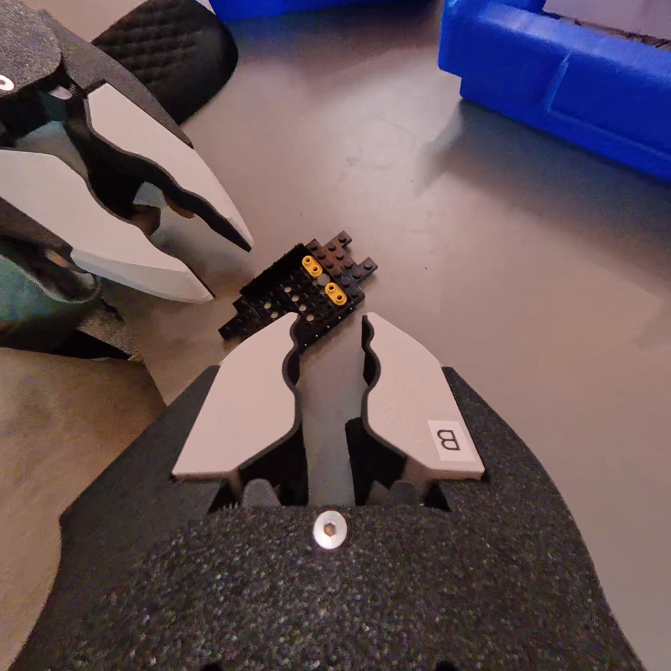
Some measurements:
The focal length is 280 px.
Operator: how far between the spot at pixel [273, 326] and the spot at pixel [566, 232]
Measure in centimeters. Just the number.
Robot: 16.3
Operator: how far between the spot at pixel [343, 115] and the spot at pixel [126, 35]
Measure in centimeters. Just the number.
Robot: 20.8
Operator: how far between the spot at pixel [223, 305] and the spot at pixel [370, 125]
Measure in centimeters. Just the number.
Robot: 15.8
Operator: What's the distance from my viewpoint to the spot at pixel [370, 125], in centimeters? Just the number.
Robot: 19.4
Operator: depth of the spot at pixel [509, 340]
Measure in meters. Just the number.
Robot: 0.145
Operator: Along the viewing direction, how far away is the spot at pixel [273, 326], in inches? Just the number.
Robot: 4.5
